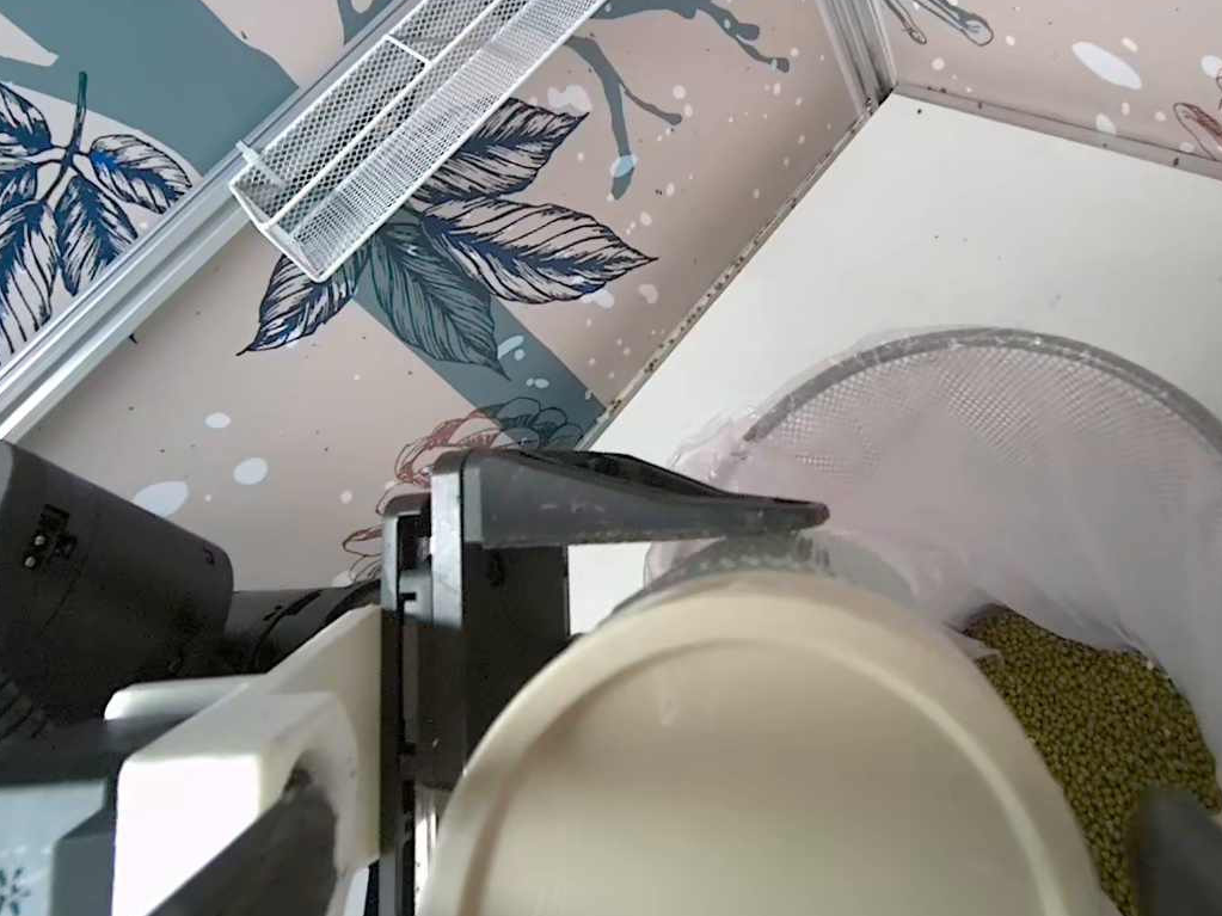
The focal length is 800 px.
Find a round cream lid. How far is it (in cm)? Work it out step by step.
Position in the image: (762, 870)
Opposite edges: (438, 835), (1079, 835)
Size in the image = 1079 − 438 = 641 px
Actual size ≈ 7.3 cm
Depth = focal length × actual size / size in the image = 800 × 7.3 / 641 = 9.1 cm
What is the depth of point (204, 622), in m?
0.207
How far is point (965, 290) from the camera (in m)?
0.697
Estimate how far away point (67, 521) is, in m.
0.185
